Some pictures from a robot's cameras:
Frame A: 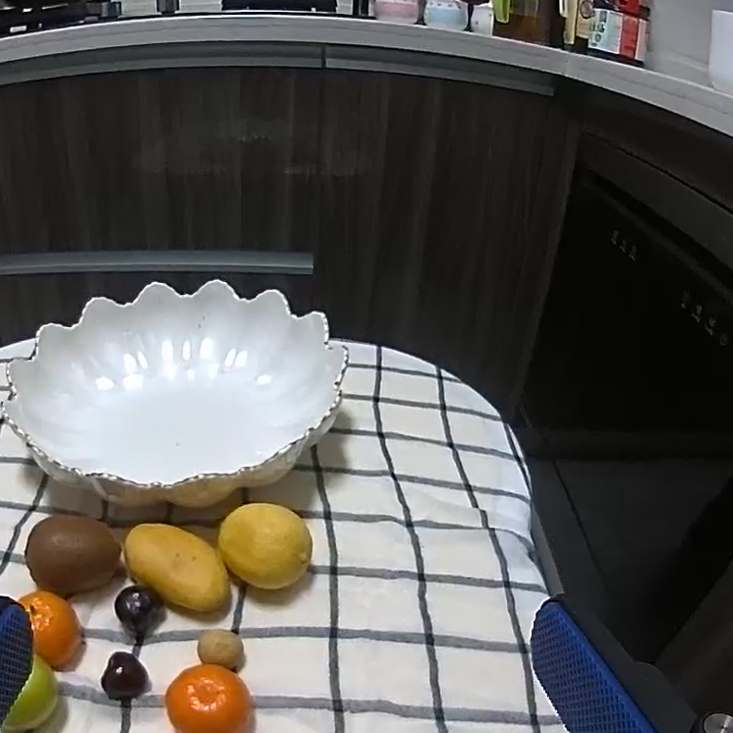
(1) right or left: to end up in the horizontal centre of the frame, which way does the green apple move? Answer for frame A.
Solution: right
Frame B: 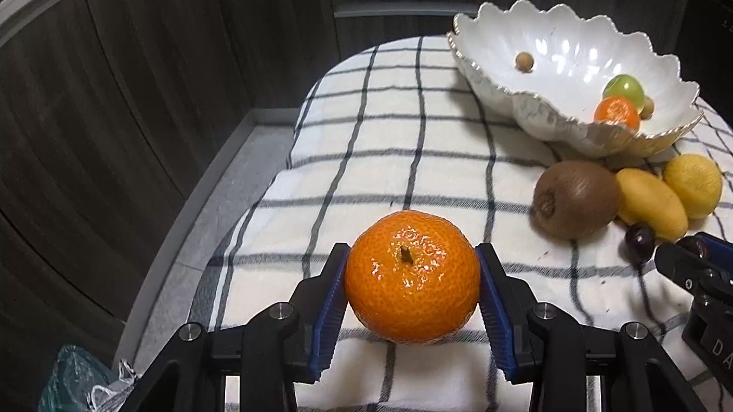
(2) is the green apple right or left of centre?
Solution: right
